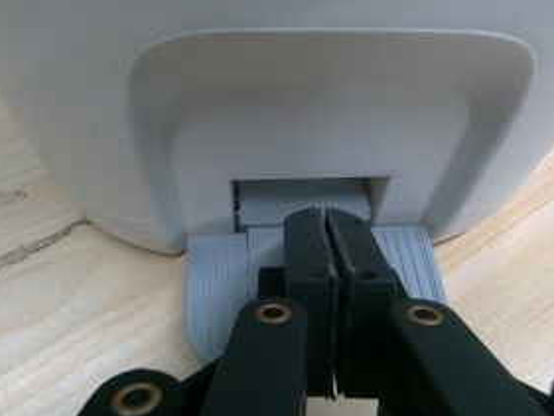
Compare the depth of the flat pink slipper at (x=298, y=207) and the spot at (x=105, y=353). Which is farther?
Flat pink slipper not visible.

Where in the image do you see the grey pedal, and how far from the camera (in millimetres)?
(x=225, y=277), 99 millimeters

Give the pixel coordinates of the bin.
(x=310, y=77)

